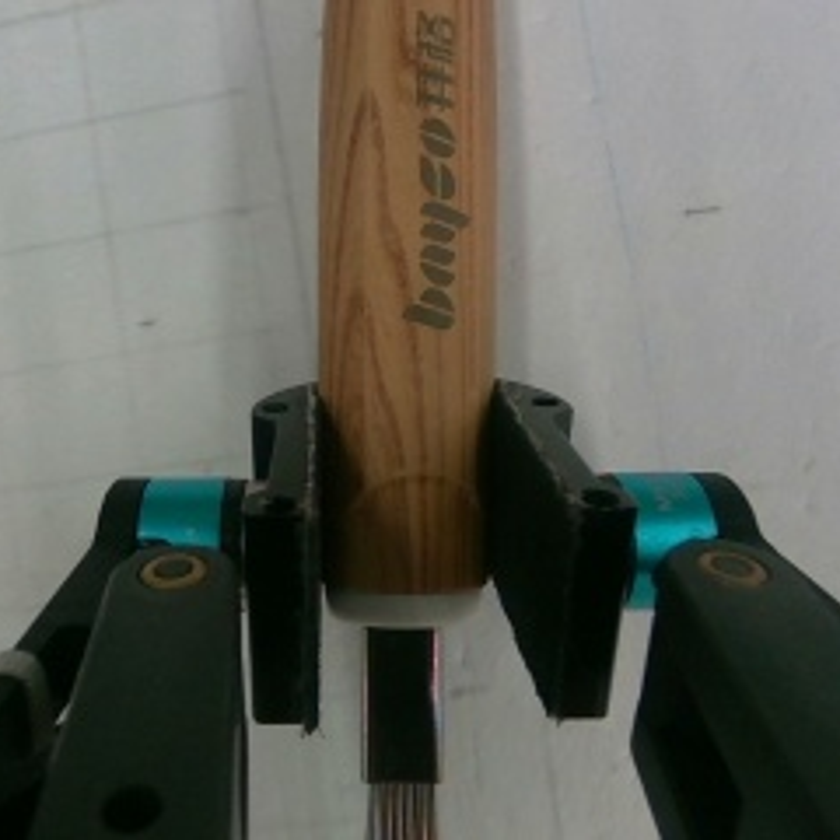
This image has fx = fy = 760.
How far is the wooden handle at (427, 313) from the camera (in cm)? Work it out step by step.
Real span ~ 2.0 cm
Edge pixels: (320, 313), (491, 313)
Span in the image = 491 - 320 = 171 px
Depth = focal length * real span / span in the image = 760 * 2.0 / 171 = 8.9 cm
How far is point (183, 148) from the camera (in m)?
0.124
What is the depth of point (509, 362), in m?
0.117
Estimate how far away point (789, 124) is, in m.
0.113
